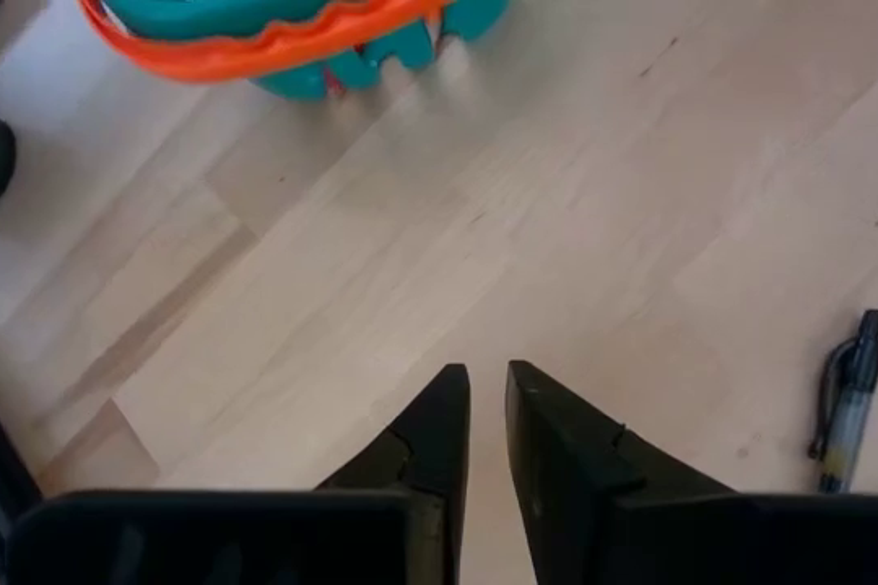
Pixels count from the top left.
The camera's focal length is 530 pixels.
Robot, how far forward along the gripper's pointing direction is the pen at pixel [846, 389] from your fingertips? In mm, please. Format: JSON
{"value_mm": 61}
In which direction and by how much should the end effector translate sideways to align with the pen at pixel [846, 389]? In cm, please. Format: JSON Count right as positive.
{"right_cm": 13}
